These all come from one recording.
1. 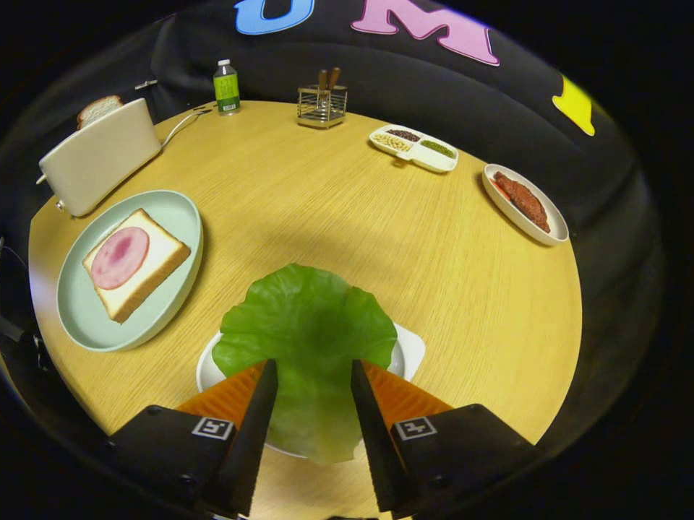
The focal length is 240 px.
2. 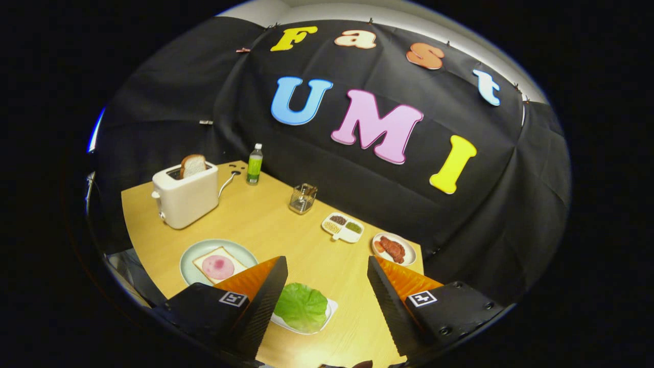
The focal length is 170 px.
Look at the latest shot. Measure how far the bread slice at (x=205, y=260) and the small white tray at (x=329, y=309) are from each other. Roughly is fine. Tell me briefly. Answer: About 0.30m.
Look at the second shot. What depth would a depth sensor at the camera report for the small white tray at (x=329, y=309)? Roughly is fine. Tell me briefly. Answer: That's 0.28m.
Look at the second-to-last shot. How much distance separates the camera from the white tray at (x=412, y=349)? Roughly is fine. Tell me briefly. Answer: 0.16m or so.
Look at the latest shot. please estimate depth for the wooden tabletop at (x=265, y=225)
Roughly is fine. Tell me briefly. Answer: Around 0.51m.
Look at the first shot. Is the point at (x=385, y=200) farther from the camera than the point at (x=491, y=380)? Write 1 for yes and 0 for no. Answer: 1
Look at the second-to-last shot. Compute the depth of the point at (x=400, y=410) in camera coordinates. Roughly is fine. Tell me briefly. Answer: Close to 0.08m.
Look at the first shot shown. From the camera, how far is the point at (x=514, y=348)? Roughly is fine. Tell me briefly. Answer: The depth is 0.18m.
